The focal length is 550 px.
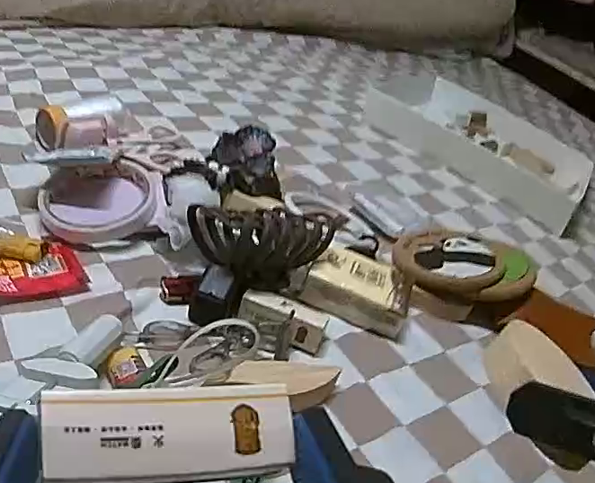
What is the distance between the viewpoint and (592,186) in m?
0.854

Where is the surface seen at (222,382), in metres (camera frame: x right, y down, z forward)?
(-0.037, 0.072, 0.275)

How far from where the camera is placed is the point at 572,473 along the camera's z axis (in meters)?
0.311

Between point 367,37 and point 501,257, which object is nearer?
point 501,257

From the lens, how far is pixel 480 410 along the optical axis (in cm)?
34.0

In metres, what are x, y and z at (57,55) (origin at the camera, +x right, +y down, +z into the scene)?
(-0.319, -0.267, 0.686)

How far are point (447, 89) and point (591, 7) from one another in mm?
786

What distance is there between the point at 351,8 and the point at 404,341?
0.870 meters

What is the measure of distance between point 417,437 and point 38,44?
73.1cm

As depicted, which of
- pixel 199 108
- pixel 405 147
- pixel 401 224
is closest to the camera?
pixel 401 224

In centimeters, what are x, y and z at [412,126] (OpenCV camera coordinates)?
(15.3, -14.9, 70.2)

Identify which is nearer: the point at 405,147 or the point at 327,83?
the point at 405,147

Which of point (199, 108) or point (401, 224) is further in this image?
point (199, 108)

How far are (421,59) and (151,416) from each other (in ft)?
4.004

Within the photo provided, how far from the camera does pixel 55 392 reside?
10.0cm

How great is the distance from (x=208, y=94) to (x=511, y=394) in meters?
0.579

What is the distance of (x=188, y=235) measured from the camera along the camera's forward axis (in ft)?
1.200

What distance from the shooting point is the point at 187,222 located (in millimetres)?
368

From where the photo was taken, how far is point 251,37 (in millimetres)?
971

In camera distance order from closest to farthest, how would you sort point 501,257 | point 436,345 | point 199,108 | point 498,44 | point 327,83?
point 436,345 → point 501,257 → point 199,108 → point 327,83 → point 498,44

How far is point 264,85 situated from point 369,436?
0.578 metres

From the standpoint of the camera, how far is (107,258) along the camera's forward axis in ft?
1.202

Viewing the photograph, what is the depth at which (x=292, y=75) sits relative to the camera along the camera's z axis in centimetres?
82.9
